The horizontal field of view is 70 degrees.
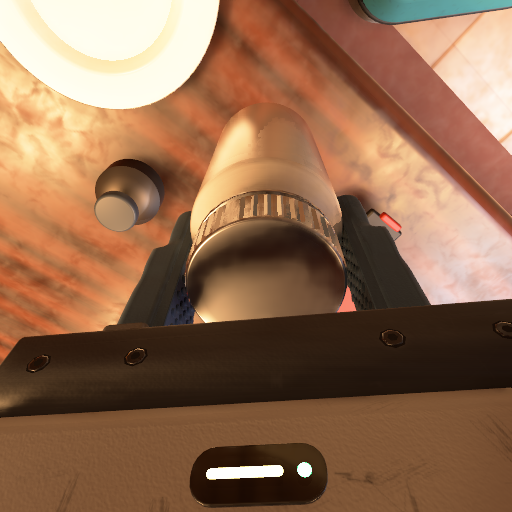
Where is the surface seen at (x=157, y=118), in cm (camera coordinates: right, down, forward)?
(-12.5, -17.4, 46.3)

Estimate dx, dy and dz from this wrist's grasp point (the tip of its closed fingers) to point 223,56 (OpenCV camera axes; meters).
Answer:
(-0.043, -0.217, 0.261)

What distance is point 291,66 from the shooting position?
0.429 metres

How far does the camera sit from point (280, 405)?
61mm

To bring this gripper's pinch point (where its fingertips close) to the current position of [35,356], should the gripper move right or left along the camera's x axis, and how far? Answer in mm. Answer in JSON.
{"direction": "left", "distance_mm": 52}

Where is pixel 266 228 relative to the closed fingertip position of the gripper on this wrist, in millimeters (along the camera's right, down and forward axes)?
(-3, 7, -68)

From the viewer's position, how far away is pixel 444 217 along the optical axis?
53.4 centimetres

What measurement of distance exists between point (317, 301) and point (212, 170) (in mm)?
61

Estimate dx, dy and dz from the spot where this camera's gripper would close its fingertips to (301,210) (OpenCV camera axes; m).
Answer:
(0.007, 0.002, -0.062)

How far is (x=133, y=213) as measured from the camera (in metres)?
0.448

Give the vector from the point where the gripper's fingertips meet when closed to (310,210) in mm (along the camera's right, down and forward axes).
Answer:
(10, 1, -57)

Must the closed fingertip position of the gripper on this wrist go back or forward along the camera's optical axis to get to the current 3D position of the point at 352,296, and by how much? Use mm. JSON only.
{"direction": "back", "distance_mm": 39}

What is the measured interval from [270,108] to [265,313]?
4.59 inches

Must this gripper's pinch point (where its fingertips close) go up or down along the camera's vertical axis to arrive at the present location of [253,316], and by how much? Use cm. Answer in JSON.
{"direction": "down", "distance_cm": 3.3}

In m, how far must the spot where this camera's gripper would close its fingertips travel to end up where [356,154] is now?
0.366

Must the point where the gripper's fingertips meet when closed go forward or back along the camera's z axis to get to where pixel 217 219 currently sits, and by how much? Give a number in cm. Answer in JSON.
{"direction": "back", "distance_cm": 6.1}

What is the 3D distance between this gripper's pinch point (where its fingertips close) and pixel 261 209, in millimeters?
65

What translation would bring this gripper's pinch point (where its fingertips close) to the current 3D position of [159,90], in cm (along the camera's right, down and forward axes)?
(-11.9, -17.9, 26.6)

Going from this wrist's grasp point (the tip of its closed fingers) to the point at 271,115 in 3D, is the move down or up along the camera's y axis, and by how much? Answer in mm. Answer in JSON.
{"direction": "up", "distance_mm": 51}

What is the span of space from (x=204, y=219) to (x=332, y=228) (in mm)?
40
